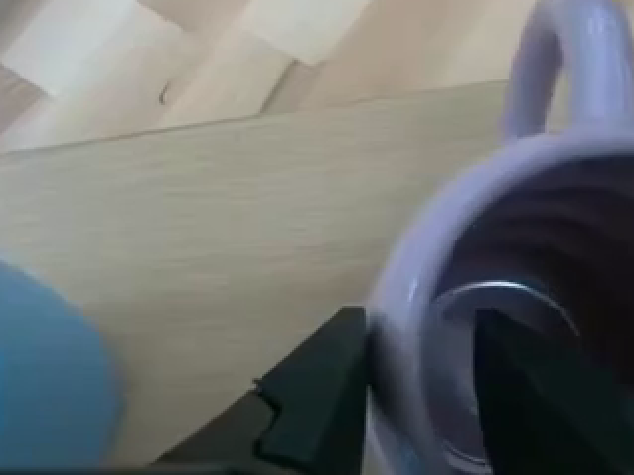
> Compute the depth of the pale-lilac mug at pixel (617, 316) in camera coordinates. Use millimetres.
149 millimetres.
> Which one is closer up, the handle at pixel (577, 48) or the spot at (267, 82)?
The handle at pixel (577, 48).
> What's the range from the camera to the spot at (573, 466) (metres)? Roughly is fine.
0.07 metres.
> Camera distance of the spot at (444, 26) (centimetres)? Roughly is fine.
27 centimetres.
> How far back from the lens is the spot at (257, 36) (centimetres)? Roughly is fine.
28 centimetres.
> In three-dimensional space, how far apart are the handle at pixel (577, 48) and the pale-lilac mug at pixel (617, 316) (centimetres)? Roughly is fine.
7 centimetres.
